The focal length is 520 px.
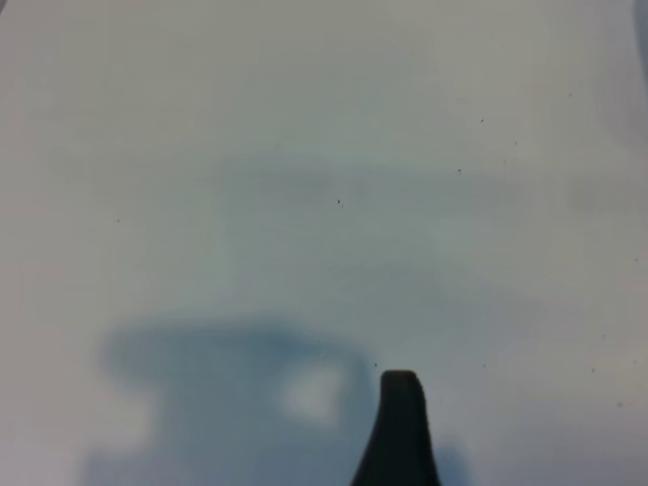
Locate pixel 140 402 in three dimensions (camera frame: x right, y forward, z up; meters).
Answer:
(-0.061, 0.170, -0.056)

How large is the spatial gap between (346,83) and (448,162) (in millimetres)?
49

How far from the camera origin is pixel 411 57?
0.662ft

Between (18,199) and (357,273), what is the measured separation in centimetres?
12.1

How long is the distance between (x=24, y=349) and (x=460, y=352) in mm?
143

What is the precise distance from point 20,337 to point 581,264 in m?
0.192

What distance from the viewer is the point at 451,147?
0.637 ft

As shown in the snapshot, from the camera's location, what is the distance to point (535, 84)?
0.200 m

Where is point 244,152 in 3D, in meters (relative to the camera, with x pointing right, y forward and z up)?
(-0.032, 0.193, 0.028)

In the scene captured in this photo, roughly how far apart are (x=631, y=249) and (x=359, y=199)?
98mm

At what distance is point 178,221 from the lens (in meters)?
0.187

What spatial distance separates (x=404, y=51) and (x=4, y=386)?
18.1 cm

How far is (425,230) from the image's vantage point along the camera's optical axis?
0.187m

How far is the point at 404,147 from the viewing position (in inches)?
7.64

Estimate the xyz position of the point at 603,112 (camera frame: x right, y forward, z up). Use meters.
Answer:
(0.103, 0.198, 0.044)

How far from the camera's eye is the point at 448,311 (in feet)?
0.591

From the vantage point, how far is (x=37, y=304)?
0.175m

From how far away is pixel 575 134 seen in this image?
0.196 m
